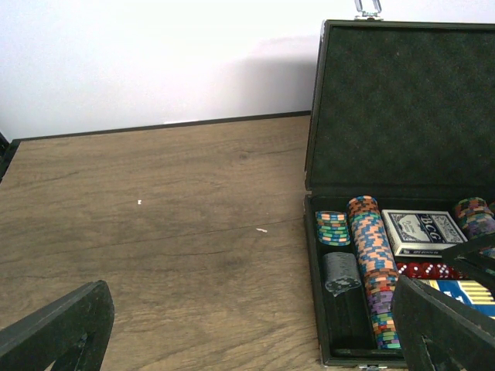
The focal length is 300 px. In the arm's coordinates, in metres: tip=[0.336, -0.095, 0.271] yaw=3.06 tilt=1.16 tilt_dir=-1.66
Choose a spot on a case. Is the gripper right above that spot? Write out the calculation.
Case: at (403, 127)
Where the gripper would land: below the picture
Offset right in the picture ≈ 0.190 m
Offset up in the picture ≈ 0.265 m
Picture right, in the arm's axes = (cos(yaw), sin(yaw)) = (cos(3.06), sin(3.06)) = (-0.997, 0.082)
Picture up, in the arm's axes = (-sin(yaw), cos(yaw)) = (-0.082, -0.997)
Move = offset right * picture right + offset up * picture up = 0.190 * (-0.997, 0.082) + 0.265 * (-0.082, -0.997) = (-0.211, -0.249) m
Target = tip + move = (0.336, -0.095) + (-0.211, -0.249) = (0.125, -0.344) m
Distance to move = sqrt((-0.211)^2 + (-0.249)^2) = 0.326 m
Lined up (within 0.02 m)? 0.326 >= 0.02, so no
